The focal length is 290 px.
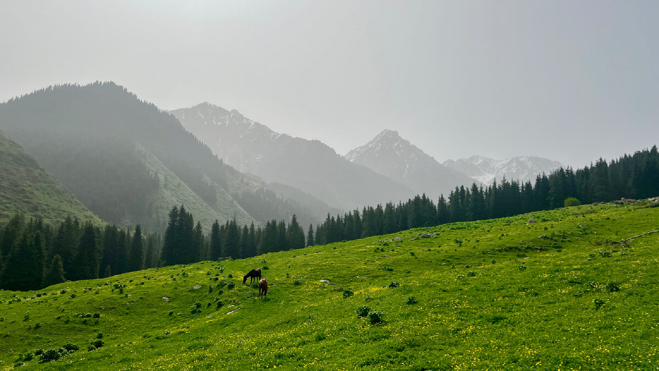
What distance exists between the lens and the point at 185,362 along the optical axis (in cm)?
1736

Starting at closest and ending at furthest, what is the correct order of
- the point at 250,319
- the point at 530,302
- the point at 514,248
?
the point at 530,302, the point at 250,319, the point at 514,248

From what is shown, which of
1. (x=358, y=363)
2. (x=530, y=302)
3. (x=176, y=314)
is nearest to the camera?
(x=358, y=363)

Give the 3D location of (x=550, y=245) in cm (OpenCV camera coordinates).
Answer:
(2896, 784, 3803)

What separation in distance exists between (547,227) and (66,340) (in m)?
61.9

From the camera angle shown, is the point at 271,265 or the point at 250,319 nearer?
the point at 250,319

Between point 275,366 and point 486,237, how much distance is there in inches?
1677

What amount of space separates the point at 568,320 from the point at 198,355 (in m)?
21.0

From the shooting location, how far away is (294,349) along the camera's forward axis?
1611cm

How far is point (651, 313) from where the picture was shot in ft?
46.4

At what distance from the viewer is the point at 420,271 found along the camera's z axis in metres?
34.3

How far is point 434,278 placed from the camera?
2667cm

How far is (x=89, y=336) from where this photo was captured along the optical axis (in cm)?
2597

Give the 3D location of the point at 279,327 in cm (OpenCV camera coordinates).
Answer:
(-368, 1054, 2152)

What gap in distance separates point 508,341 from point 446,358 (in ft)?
11.2

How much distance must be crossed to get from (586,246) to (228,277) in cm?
4492

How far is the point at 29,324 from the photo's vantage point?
90.6ft

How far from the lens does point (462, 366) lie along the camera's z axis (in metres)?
12.3

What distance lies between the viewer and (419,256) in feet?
132

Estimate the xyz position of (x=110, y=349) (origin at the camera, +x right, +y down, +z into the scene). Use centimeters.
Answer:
(-1685, 1260, 2234)

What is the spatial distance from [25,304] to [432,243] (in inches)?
2172

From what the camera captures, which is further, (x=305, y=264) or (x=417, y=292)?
(x=305, y=264)

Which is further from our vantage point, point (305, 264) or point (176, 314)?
point (305, 264)
